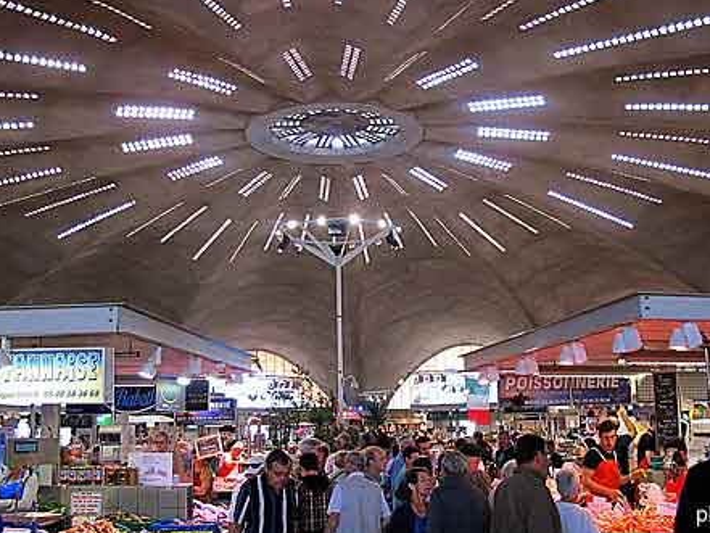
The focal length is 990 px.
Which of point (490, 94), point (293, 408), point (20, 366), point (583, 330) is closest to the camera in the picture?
point (20, 366)

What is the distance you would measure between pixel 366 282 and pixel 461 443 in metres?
27.7

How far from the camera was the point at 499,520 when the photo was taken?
707 centimetres

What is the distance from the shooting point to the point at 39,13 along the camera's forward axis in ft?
50.9

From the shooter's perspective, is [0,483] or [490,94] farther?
[490,94]

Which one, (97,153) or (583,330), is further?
(97,153)

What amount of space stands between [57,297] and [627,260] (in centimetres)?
1825

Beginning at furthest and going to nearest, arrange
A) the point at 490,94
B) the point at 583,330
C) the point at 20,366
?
the point at 490,94 > the point at 583,330 > the point at 20,366

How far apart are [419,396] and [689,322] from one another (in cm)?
3099

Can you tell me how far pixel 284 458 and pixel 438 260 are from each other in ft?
91.0

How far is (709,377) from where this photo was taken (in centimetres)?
1580

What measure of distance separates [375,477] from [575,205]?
17.8 m

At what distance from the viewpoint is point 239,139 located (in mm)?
22501

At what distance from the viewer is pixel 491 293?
37.2m

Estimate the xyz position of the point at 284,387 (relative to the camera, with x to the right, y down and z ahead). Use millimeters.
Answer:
(-2697, 4606, 37892)

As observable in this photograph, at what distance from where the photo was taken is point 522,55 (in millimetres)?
17351

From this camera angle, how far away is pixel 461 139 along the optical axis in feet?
72.8

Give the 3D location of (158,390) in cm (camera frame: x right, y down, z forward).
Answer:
(-390, 246, 1983)

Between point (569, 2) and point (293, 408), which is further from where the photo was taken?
point (293, 408)

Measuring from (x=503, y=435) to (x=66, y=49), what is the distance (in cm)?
1222

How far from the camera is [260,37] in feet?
55.5

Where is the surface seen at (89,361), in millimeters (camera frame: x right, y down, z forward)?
(-3134, 1122, 11811)

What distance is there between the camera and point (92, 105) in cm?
1922
